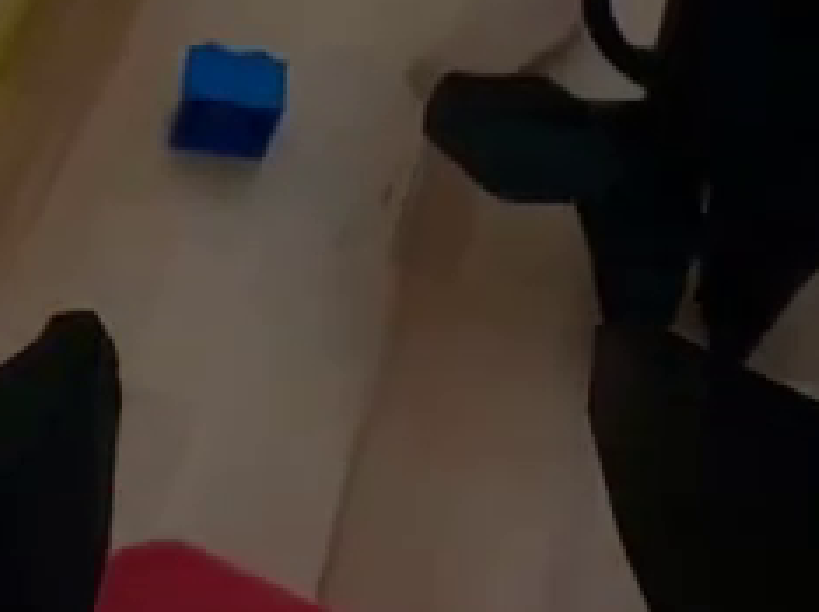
**Let's figure out how wide the small blue brick @ (236, 82) is.**
Around 31 mm across.

**Find the distance between the small blue brick @ (236, 82) and the camera.**
351 mm or so.

